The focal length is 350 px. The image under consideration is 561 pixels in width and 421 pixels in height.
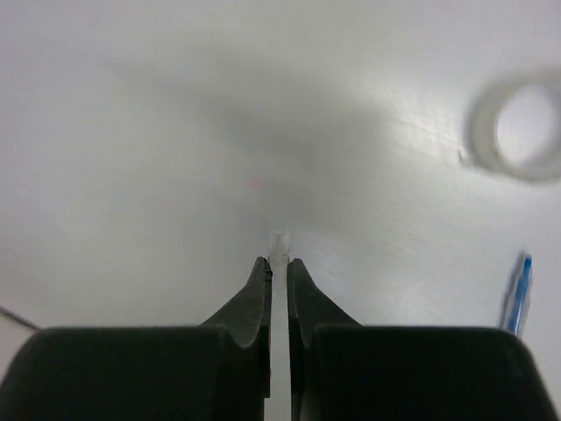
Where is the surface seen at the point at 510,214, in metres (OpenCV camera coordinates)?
(0.119, 0.001, 0.180)

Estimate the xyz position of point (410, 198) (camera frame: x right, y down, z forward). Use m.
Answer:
(0.069, -0.008, 0.189)

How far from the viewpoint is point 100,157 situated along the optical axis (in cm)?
22.2

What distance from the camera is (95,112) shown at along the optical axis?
216 millimetres

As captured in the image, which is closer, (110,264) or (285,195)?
(285,195)

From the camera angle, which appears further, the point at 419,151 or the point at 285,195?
the point at 285,195

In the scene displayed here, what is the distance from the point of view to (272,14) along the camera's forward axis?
18.3 cm

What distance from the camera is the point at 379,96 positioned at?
18.1 centimetres

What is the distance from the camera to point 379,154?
187mm

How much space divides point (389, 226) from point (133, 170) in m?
0.162

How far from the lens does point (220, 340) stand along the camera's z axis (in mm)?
37

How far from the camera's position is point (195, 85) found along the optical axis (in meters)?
0.199

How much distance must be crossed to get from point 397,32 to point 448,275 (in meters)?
0.133

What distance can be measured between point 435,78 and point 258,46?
9.5 centimetres

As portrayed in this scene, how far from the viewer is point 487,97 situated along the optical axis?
17.0 centimetres

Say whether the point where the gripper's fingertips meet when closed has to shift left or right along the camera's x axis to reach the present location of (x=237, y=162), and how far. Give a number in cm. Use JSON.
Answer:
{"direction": "left", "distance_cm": 2.6}

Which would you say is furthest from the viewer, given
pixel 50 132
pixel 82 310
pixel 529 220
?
pixel 82 310

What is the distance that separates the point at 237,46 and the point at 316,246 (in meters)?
0.122

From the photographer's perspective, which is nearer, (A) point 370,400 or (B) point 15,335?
(A) point 370,400

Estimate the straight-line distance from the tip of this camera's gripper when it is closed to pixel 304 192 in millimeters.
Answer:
64

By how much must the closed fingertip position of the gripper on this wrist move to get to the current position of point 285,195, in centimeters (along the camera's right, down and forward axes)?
(0.2, -3.4, 5.5)

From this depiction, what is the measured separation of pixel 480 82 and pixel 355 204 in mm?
87

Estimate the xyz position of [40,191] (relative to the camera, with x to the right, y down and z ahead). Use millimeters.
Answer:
(-170, -15, 238)

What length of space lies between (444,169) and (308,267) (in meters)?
0.094

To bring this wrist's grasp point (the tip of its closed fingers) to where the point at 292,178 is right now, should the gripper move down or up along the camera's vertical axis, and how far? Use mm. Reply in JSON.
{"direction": "up", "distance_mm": 43}

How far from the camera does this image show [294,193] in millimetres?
202

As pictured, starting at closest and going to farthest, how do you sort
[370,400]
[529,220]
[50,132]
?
1. [370,400]
2. [529,220]
3. [50,132]
